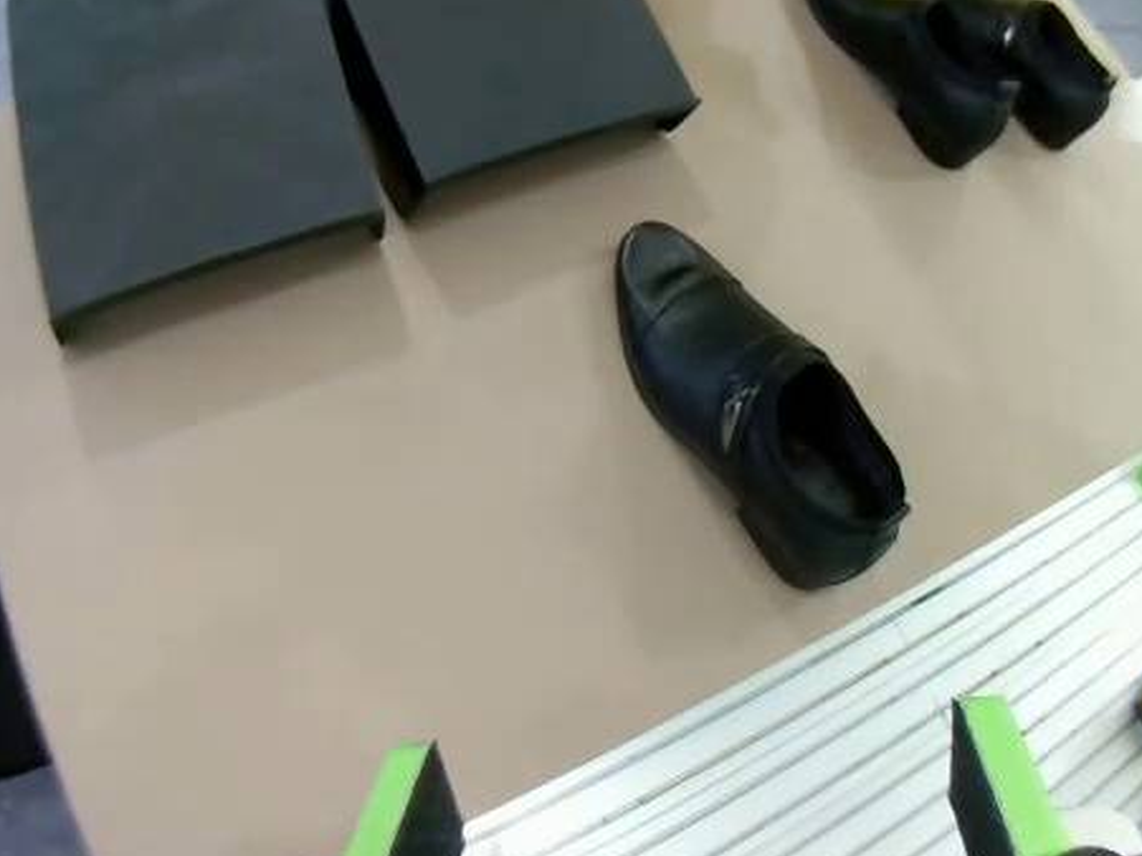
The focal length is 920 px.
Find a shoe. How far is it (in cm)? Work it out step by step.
Position in the image: (760, 401)
Endpoints: (687, 447), (817, 347)
Apparent span = √((817 − 687)² + (447 − 347)²) = 164 px
Physical span ≈ 10.2 cm
Depth = focal length × physical span ÷ apparent span = 920 × 10.2 ÷ 164 = 57.2 cm
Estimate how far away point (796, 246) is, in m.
0.683
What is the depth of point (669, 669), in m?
0.540
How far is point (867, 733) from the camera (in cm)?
71.5
